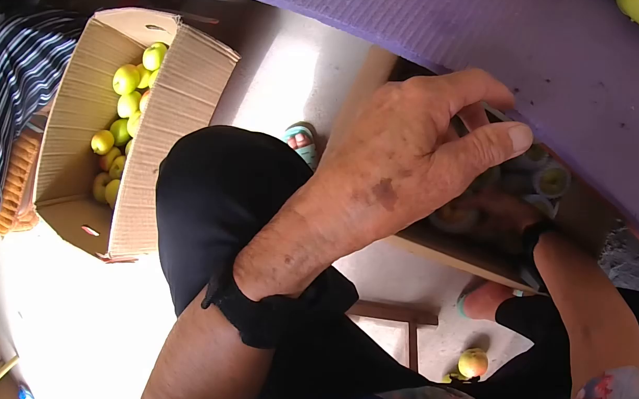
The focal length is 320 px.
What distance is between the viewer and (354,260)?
64.9 cm

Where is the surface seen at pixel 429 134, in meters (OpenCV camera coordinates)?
(0.048, -0.030, 0.136)

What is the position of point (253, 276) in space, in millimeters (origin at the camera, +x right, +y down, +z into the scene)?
(-34, 37, 155)

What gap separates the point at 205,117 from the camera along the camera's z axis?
533mm

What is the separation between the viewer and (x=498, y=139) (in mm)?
138

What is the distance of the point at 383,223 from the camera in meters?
0.140

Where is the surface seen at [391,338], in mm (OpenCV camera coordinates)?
(158, 318, 669)

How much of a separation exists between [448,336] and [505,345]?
16.3cm

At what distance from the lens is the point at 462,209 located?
1.555 ft

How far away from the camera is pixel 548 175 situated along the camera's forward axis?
0.491m

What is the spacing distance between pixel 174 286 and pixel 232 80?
55.4 cm

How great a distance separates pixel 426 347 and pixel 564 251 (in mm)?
494

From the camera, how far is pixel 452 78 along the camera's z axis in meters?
0.140

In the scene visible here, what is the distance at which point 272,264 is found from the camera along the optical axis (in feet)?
0.498

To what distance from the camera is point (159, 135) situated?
473 millimetres

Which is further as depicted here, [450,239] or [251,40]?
[251,40]

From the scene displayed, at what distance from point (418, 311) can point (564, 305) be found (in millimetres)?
423

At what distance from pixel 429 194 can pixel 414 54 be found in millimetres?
123

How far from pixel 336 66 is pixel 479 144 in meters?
0.567
